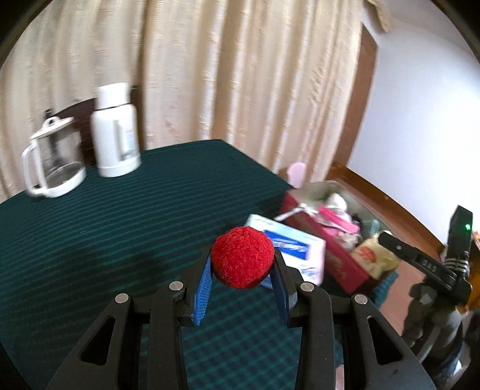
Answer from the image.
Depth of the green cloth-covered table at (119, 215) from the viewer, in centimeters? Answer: approx. 30.7 cm
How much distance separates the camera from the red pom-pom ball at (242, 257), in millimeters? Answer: approx. 96 mm
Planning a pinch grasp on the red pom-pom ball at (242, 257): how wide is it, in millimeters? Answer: approx. 35 mm
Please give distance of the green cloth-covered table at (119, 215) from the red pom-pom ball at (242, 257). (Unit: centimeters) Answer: approx. 31.8 cm
